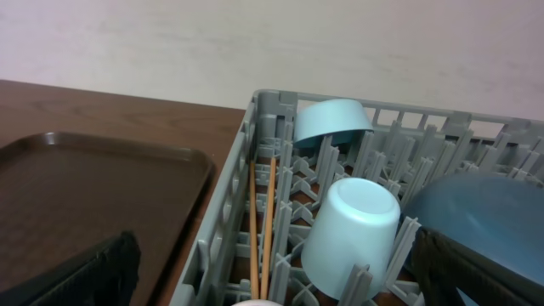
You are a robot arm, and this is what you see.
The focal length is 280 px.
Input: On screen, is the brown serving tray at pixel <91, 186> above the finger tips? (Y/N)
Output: Y
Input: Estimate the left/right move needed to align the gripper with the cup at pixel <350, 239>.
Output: right: 6.0 centimeters
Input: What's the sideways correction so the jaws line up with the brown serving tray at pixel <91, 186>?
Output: left: 23.4 centimeters
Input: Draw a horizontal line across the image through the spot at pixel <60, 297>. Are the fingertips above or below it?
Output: above
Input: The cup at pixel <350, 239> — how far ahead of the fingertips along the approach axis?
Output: approximately 8.8 centimeters
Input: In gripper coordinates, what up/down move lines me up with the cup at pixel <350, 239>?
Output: down: 7.4 centimeters
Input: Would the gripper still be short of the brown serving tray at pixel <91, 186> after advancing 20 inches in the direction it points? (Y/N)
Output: N
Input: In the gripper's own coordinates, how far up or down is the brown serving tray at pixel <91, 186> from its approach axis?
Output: down: 11.9 centimeters
